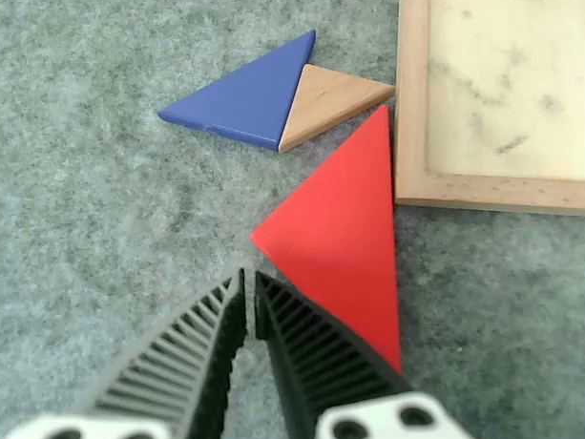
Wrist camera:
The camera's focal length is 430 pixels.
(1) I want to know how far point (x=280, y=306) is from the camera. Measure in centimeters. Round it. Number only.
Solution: 12
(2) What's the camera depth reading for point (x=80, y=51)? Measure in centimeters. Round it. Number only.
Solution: 18
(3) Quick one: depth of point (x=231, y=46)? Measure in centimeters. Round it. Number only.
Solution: 17
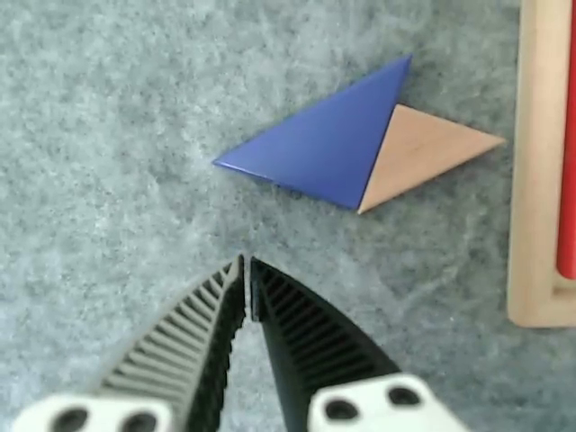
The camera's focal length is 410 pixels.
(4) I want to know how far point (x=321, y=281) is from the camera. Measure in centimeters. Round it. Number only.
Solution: 13
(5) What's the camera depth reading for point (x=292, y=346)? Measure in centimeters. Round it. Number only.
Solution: 9
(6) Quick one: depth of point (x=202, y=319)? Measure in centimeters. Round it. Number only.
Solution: 10
